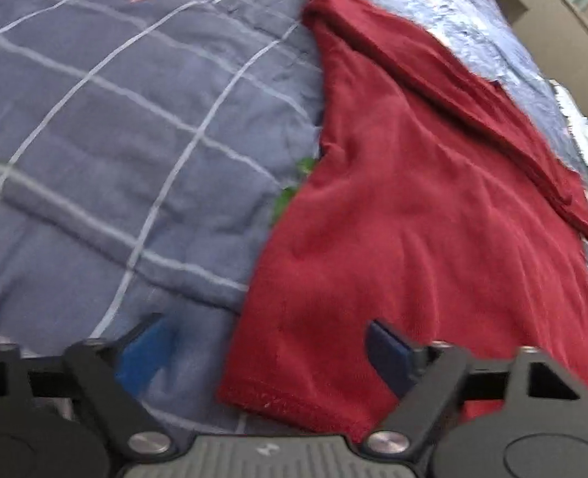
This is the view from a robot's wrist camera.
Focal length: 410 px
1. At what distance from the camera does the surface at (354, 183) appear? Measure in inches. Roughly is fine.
9 in
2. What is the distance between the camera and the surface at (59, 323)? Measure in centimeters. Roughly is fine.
13 cm
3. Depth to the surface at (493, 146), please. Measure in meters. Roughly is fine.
0.39 m
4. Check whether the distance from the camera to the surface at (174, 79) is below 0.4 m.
yes
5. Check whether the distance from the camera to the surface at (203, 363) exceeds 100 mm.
yes
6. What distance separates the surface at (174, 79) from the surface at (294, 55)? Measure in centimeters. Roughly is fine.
12 cm
